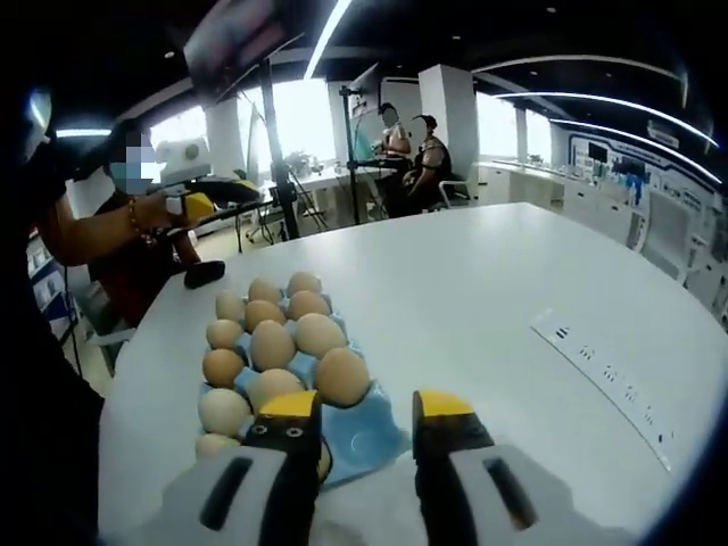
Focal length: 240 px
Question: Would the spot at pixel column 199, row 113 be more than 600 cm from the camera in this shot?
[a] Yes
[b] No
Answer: [b] No

